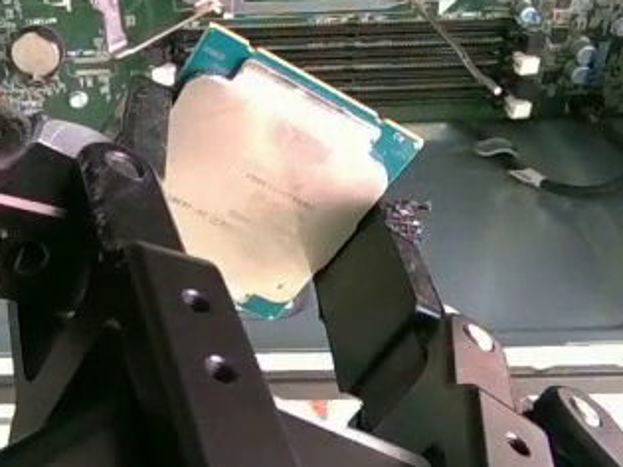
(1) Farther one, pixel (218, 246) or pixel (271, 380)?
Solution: Pixel (271, 380)
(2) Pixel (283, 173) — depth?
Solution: 5.7 inches
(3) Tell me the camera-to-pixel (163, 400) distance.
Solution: 2.9 inches
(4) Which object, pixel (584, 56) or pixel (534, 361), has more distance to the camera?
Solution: Pixel (584, 56)
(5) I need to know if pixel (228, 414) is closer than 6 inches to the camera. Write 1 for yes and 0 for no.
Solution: 1
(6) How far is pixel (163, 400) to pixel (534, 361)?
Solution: 7.1 inches
